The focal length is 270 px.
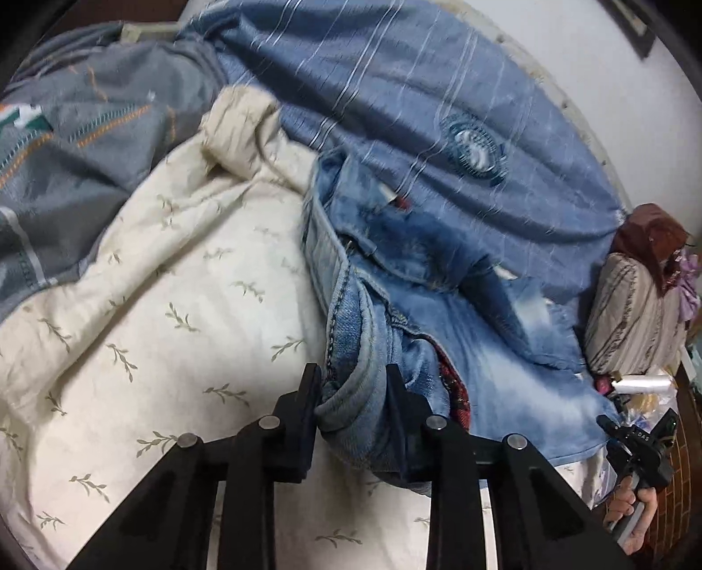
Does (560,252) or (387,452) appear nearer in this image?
(387,452)

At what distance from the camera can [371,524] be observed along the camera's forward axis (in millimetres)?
112

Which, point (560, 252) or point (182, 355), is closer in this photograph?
point (182, 355)

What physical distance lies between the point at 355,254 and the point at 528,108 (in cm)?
50.6

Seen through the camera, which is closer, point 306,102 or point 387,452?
point 387,452

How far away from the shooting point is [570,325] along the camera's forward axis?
0.427 metres

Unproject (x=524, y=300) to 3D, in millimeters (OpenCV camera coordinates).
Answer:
(286, 21, 385)

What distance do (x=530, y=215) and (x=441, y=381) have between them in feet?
1.557

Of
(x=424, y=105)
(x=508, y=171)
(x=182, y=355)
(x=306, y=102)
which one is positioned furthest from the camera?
(x=508, y=171)

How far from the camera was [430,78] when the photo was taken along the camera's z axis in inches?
13.85

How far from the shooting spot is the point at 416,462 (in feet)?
0.203

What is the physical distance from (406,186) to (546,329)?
317 mm

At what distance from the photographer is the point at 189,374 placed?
0.417 feet

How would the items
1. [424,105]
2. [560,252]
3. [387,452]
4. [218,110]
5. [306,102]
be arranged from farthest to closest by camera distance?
[560,252]
[424,105]
[306,102]
[218,110]
[387,452]

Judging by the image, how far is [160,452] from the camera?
0.300ft

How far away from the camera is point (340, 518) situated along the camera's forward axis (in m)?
0.109

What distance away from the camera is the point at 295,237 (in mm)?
254

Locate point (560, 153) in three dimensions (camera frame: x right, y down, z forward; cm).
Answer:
(45.9, -30.0, 41.5)

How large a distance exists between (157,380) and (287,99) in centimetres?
39.4

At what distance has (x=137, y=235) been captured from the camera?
0.482ft

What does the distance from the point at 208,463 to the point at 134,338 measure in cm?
10.7

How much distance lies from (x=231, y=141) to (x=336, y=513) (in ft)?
1.010

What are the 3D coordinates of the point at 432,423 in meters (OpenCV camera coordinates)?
(0.025, 0.042, 0.072)
